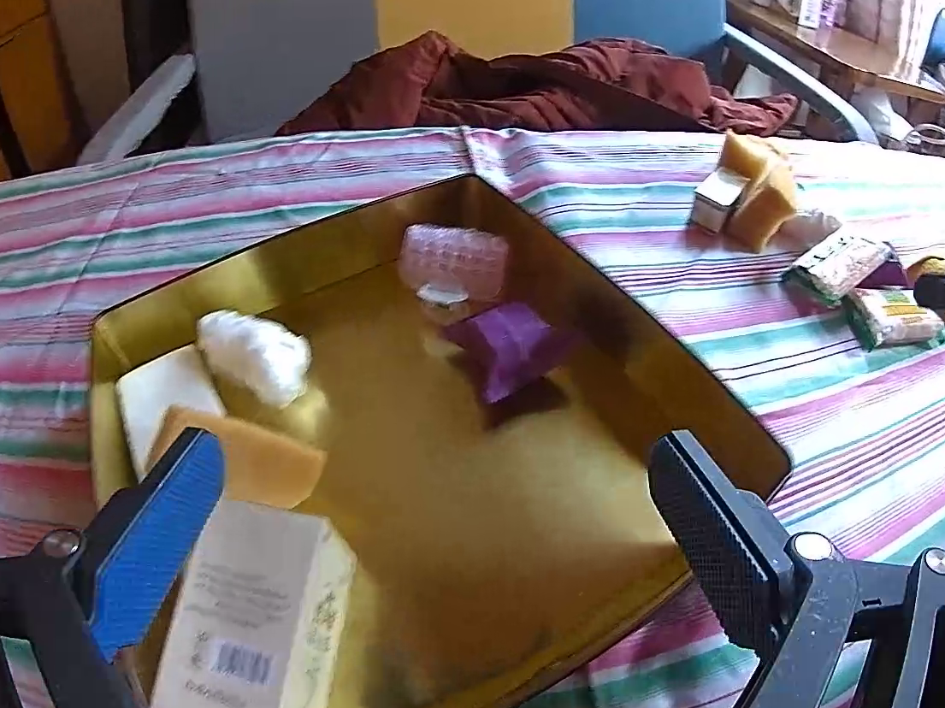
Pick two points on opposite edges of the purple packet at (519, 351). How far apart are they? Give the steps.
Real size ≈ 4.7 cm
Opposite edges: (494, 306), (536, 381)
Apparent size = sqrt((536 - 494)^2 + (381 - 306)^2) = 86 px
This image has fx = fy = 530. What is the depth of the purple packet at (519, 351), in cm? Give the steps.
Distance from the camera = focal length * real size / apparent size = 530 * 4.7 / 86 = 29.0 cm
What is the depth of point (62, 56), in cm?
107.2
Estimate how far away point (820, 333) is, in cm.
30.6
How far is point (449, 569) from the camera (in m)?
0.215
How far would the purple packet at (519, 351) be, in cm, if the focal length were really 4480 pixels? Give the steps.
Distance from the camera = focal length * real size / apparent size = 4480 * 4.7 / 86 = 244.8 cm
